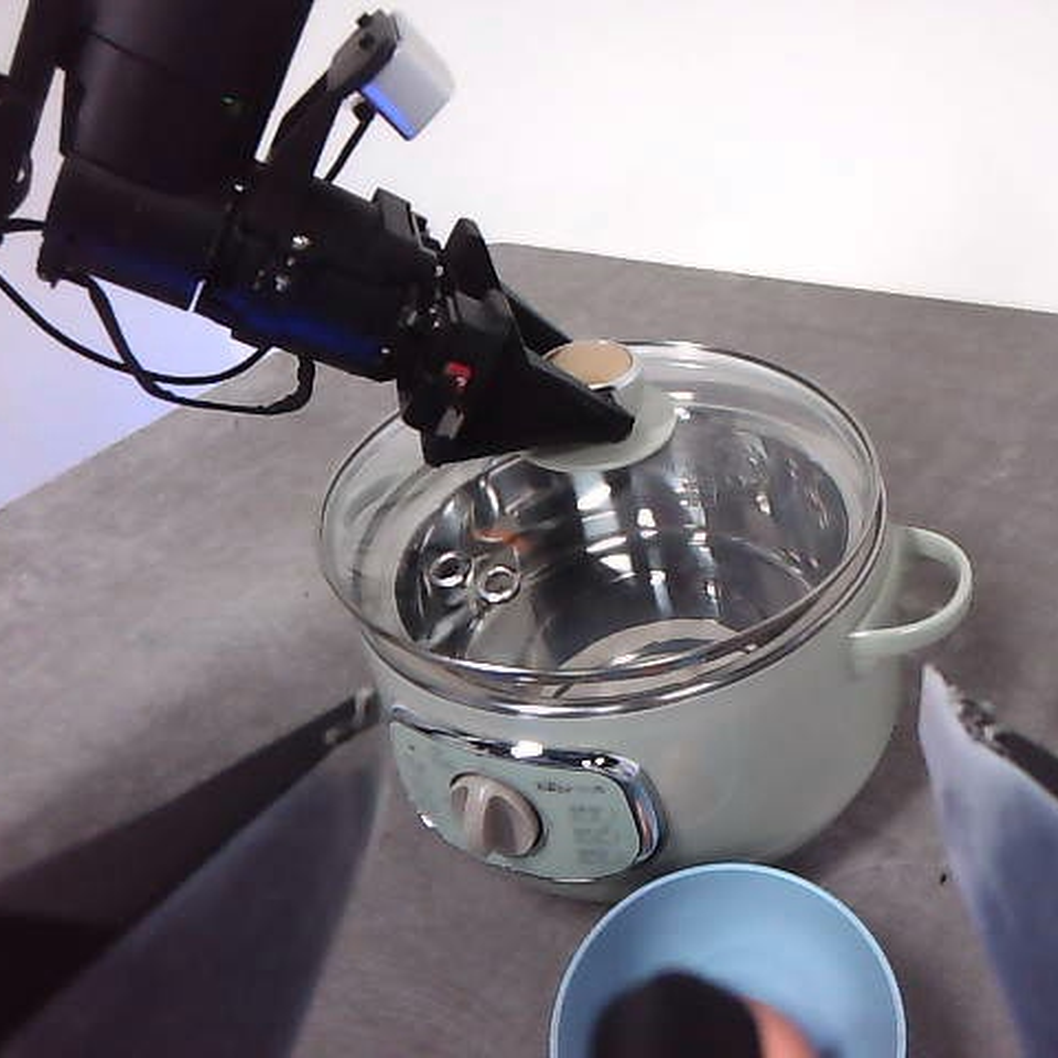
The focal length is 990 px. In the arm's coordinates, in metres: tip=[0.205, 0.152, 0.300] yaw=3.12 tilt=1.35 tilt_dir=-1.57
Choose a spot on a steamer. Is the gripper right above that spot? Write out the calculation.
Steamer: pixel (757, 726)
Where the gripper would land: below the image
Gap right in the image ≈ 0.019 m
Gap up in the image ≈ 0.166 m
Image right, in the arm's axes = (cos(yaw), sin(yaw)) = (cos(3.12), sin(3.12)) = (-1.000, 0.022)
Image up, in the arm's axes = (-sin(yaw), cos(yaw)) = (-0.022, -1.000)
Move = gap right × image right + gap up × image up = 0.019 × (-1.000, 0.022) + 0.166 × (-0.022, -1.000) = (-0.023, -0.166) m
Goal = tip + move = (0.205, 0.152) + (-0.023, -0.166) = (0.182, -0.014) m
Distance to move = √((-0.023)² + (-0.166)²) = 0.168 m
Lined up (within 0.02 m)? 0.168 ≥ 0.02, so no
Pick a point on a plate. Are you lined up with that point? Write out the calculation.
Plate: pixel (598, 984)
Where the gripper would land: below the image
Gap right in the image ≈ -0.045 m
Gap up in the image ≈ 0.115 m
Image right, in the arm's axes = (cos(yaw), sin(yaw)) = (cos(3.12), sin(3.12)) = (-1.000, 0.022)
Image up, in the arm's axes = (-sin(yaw), cos(yaw)) = (-0.022, -1.000)
Move = gap right × image right + gap up × image up = -0.045 × (-1.000, 0.022) + 0.115 × (-0.022, -1.000) = (0.042, -0.116) m
Goal = tip + move = (0.205, 0.152) + (0.042, -0.116) = (0.247, 0.036) m
Distance to move = √(0.042² + (-0.116)²) = 0.123 m
Lined up (within 0.02 m)? 0.123 ≥ 0.02, so no
